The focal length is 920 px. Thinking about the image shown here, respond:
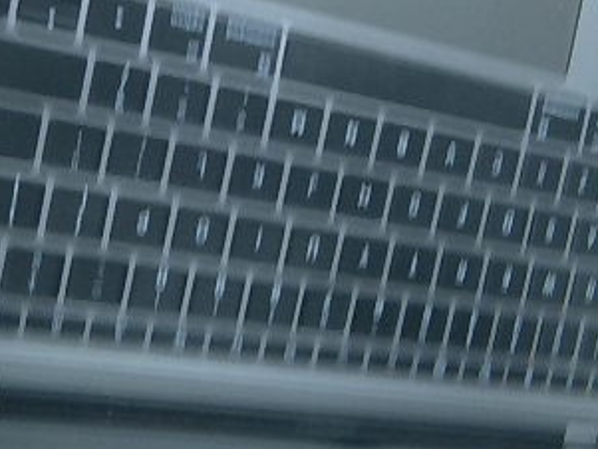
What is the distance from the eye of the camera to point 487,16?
310 mm

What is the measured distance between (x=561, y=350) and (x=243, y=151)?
14.6cm

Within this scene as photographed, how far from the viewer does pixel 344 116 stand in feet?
0.964

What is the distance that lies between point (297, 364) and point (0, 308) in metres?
0.097

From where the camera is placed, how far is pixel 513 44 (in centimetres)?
31.6

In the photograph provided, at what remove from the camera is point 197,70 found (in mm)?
271

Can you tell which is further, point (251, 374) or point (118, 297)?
point (251, 374)

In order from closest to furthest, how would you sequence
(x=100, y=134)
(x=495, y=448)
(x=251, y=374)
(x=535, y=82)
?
1. (x=100, y=134)
2. (x=251, y=374)
3. (x=535, y=82)
4. (x=495, y=448)

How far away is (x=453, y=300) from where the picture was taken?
12.79 inches

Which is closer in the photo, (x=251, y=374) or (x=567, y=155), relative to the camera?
(x=251, y=374)

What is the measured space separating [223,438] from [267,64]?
11.7 centimetres

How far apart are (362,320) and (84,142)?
111 mm

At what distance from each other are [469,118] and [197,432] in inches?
5.33

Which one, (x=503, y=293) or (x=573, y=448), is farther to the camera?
(x=573, y=448)

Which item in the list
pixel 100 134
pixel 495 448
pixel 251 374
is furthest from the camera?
pixel 495 448

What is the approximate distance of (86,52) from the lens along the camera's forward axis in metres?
0.256

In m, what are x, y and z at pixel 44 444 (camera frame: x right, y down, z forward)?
(-0.071, 0.061, 0.258)

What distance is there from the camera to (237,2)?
0.272 metres

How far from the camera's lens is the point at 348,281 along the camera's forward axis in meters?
0.306

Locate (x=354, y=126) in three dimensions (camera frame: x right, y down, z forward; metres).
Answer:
(0.018, -0.031, 0.296)

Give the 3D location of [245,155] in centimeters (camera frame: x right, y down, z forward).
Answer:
(-1.6, -2.1, 28.2)

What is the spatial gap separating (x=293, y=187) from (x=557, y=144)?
10.1 centimetres

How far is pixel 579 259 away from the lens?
345 mm
